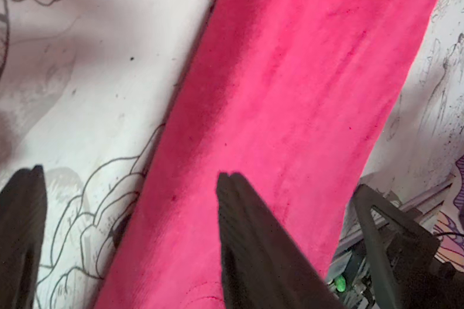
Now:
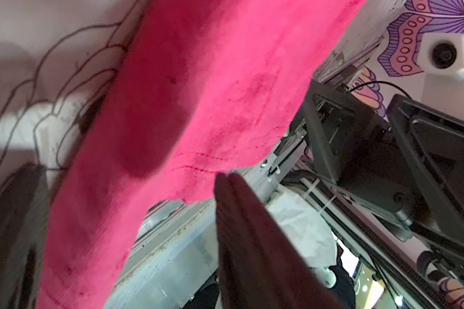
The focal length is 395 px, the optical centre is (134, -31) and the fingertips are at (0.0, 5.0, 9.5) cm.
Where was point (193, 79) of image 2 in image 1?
[188, 198]
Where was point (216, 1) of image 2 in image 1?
[198, 141]
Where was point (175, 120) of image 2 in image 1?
[178, 232]
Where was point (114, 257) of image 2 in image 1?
out of view
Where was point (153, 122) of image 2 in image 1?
[162, 232]
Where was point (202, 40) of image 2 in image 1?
[191, 168]
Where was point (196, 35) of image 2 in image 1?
[187, 164]
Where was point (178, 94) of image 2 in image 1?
[179, 210]
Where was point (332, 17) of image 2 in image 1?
[347, 152]
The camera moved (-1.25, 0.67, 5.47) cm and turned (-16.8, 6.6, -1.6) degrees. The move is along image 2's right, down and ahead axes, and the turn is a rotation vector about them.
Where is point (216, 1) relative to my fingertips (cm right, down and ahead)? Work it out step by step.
Same point in image 1: (198, 141)
Lens distortion: small
Corrected for the turn = (198, 141) rotated by (16.8, -6.6, 1.6) degrees = (146, 15)
Shift in x = 146 − 216 = -70 px
Pixels from centre = 146 − 134 = 12 px
Depth = (focal length × move right − pixels from centre × move ahead) / shift = (395 × (-1.25) − 12 × 5.47) / (-70) = (-493.75 − 65.64) / (-70) = -559.39 / (-70) = 8.0 cm
Right of the camera = (x − centre x) × depth / focal length = (216 − 134) × 8.0 / 395 = 1.7 cm
Down from the camera = (y − centre y) × depth / focal length = (1 − (-31)) × 8.0 / 395 = 0.6 cm
From the fingertips = (right, down, depth) − fingertips = (1.7, 0.6, 8.0) − (0.0, 5.0, 9.5) = (1.7, -4.4, -1.5) cm
Is that point where the fingertips would close? no
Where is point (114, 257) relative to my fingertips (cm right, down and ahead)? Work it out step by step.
Same point in image 1: out of view, so can't triangulate
Depth by eye ≈ 11.7 cm
Right of the camera ≈ -0.6 cm
Down from the camera ≈ 8.0 cm
From the fingertips = (right, down, depth) − fingertips = (-0.6, 8.0, 11.7) − (0.0, 5.0, 9.5) = (-0.6, 3.0, 2.2) cm
Is that point where the fingertips would close? no
